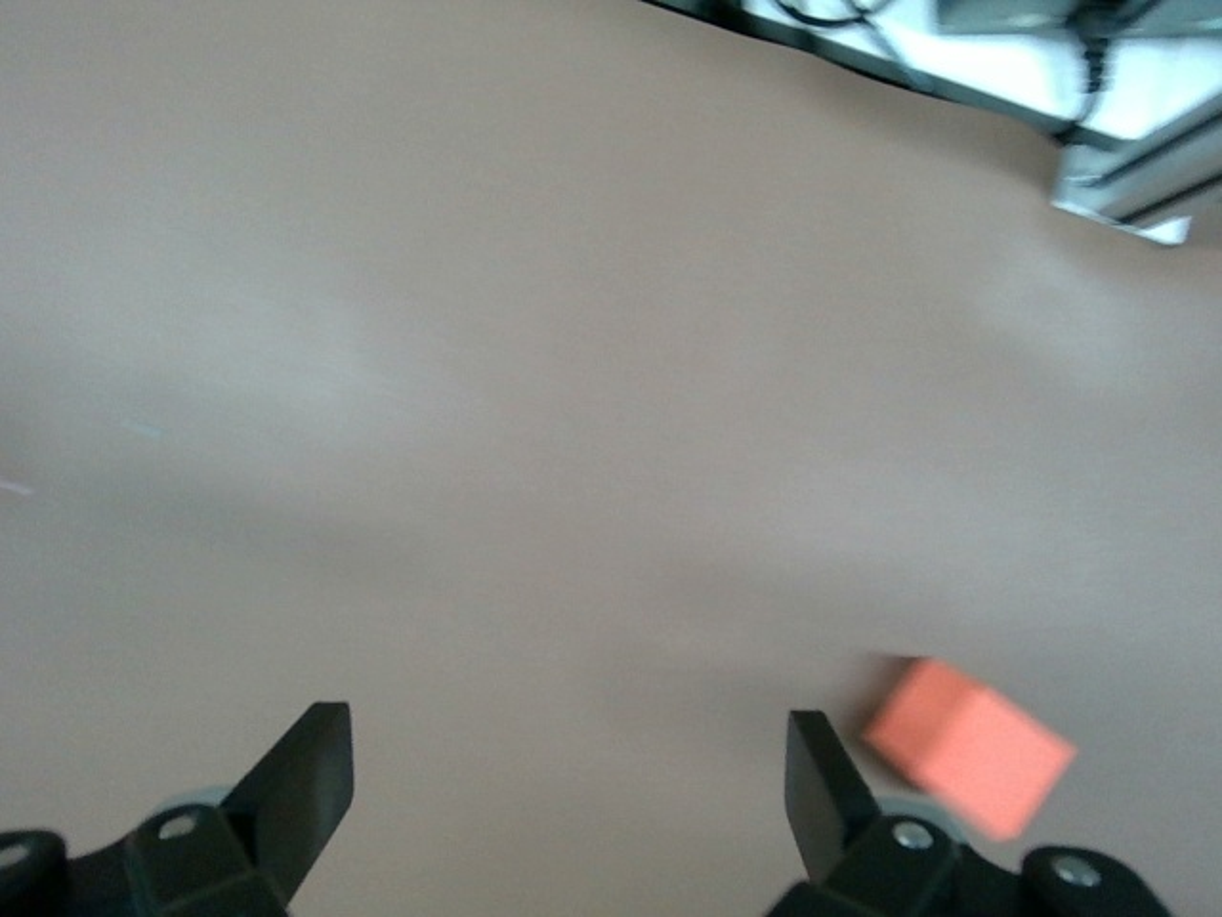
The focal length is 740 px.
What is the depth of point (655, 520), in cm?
44.1
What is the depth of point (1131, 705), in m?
0.457
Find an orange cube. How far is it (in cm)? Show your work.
Pixel: (967, 747)
Endpoints: (932, 794), (1002, 693)
Apparent size = √((1002 - 932)² + (794 - 693)²) = 123 px
Actual size ≈ 6.5 cm
Depth = focal length · actual size / apparent size = 740 · 6.5 / 123 = 39.1 cm
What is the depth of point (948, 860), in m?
0.099
